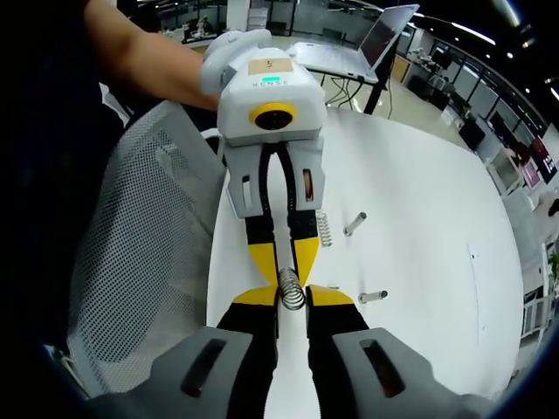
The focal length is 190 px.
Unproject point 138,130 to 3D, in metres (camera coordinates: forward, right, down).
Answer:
(0.159, -0.181, -0.095)

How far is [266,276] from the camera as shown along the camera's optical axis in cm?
14.3

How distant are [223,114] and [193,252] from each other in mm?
247

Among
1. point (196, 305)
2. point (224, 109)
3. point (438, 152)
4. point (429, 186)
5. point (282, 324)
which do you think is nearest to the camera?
point (224, 109)

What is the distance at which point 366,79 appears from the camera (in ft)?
1.07

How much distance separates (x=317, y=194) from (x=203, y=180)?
0.23 metres

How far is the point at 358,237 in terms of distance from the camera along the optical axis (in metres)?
0.28

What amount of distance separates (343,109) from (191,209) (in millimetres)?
508

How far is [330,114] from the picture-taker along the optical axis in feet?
1.54

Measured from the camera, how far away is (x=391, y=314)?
218mm

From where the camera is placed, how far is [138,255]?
167 mm

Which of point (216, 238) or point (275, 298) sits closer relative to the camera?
point (275, 298)

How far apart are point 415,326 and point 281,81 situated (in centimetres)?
36.3

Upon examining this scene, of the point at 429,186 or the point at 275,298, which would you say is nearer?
the point at 275,298

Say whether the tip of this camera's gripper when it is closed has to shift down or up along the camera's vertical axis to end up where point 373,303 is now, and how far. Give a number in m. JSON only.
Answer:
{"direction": "down", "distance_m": 0.081}

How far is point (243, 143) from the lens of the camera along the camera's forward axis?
0.428ft

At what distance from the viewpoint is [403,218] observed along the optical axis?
313mm

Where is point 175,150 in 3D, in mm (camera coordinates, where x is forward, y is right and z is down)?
(230, -162, -85)

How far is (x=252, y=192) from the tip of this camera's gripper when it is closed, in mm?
81

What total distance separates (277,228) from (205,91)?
22.0cm

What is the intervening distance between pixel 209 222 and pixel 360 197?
282 millimetres

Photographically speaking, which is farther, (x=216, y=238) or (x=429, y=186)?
(x=429, y=186)

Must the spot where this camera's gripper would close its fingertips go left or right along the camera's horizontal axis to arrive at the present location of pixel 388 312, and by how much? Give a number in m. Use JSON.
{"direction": "right", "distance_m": 0.153}

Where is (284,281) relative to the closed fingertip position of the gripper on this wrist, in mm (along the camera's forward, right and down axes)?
(9, -5, -5)

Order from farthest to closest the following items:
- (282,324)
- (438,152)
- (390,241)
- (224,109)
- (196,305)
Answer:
(438,152) → (390,241) → (196,305) → (282,324) → (224,109)

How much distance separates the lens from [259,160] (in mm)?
138

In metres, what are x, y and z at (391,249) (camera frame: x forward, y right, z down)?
(0.277, 0.182, 0.071)
